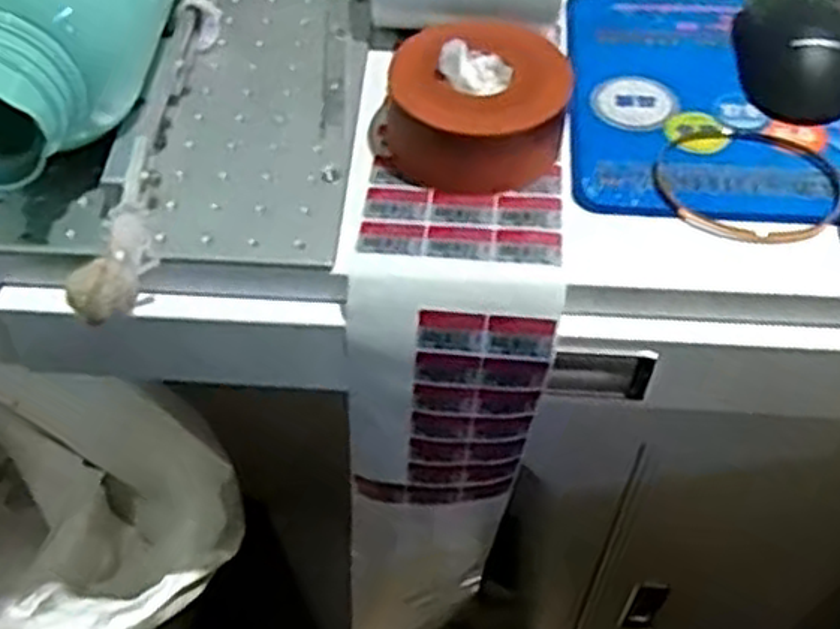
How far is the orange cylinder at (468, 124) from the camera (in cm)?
52.8
